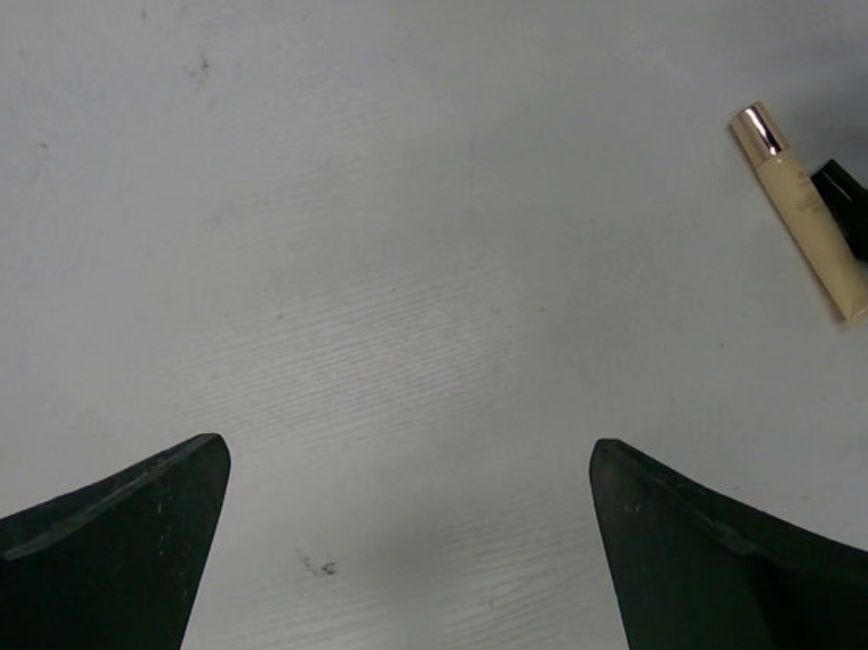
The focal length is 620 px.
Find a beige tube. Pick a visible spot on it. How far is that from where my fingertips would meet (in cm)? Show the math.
Where the fingertips would meet: pixel (408, 449), depth ≈ 14.9 cm
Beige tube: pixel (794, 195), depth ≈ 31.2 cm
Forward = object depth - fingertip depth = 31.2 - 14.9 = 16.3 cm
Right of the fingertips ≈ 19.1 cm
Down from the fingertips ≈ -11.1 cm
Total distance = sqrt(forward^2 + right^2 + down^2) = sqrt(16.3^2 + 19.1^2 + (-11.1)^2) = 27.5 cm
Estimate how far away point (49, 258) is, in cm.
32.0
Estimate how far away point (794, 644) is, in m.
0.067
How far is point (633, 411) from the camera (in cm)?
31.6
